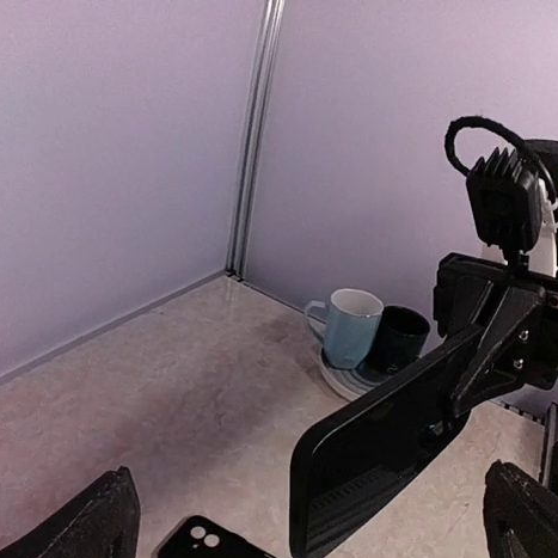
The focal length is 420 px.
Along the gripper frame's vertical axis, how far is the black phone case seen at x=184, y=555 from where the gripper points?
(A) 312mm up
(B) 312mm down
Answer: B
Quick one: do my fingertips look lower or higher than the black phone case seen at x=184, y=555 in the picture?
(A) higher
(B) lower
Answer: A
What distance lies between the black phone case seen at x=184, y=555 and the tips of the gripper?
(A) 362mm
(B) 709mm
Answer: A
